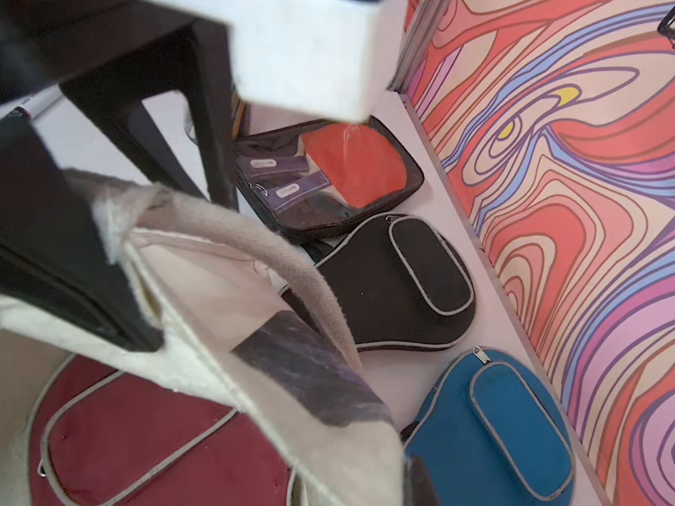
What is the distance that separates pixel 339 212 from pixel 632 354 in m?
0.427

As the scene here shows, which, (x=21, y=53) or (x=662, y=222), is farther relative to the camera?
(x=662, y=222)

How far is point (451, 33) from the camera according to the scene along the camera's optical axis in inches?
26.73

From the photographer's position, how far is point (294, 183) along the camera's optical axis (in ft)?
1.764

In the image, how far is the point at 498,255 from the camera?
62.7 cm

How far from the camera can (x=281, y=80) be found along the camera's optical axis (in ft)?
0.230

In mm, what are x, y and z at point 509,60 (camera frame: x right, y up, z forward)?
(273, 284, 576)

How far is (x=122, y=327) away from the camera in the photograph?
0.125 meters

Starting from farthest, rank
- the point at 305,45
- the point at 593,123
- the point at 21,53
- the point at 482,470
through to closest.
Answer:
the point at 593,123, the point at 482,470, the point at 21,53, the point at 305,45

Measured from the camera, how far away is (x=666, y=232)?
0.404m

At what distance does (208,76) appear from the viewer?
147 millimetres

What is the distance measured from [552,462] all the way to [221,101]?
1.576 ft

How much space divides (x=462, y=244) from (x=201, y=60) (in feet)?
1.760

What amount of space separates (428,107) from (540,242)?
1.149 feet

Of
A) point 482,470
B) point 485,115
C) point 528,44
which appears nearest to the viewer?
point 482,470

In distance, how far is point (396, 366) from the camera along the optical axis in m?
0.474

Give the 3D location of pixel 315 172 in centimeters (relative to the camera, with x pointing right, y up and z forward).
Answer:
(-2.7, 10.6, 56.0)

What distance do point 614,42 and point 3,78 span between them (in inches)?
22.79

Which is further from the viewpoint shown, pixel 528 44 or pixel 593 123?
pixel 528 44

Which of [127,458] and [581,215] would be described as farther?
[581,215]

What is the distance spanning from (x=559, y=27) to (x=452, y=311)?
397 mm

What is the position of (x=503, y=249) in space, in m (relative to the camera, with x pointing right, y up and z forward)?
(0.283, 0.006, 0.617)

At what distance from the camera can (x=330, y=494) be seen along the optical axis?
0.072m
